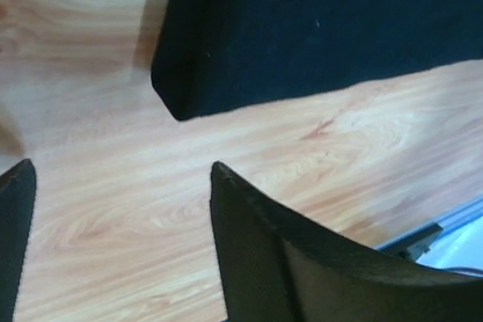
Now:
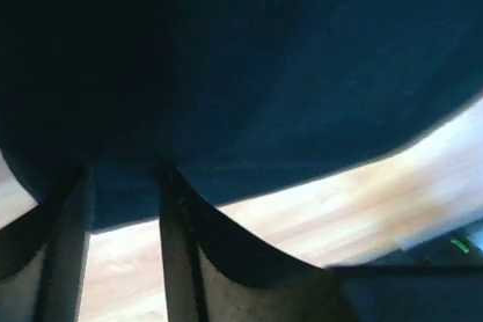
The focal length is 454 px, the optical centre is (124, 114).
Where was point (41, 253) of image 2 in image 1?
on the gripper
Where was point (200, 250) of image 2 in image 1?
on the gripper
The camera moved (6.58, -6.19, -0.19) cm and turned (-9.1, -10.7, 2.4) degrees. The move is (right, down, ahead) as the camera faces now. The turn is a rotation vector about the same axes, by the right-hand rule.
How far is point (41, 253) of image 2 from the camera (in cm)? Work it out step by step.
Same point in image 1: it moves with the camera, so can't triangulate
Depth by eye ≈ 7.7 cm
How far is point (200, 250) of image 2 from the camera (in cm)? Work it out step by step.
Same point in image 1: it moves with the camera, so can't triangulate
Depth by eye ≈ 8.1 cm
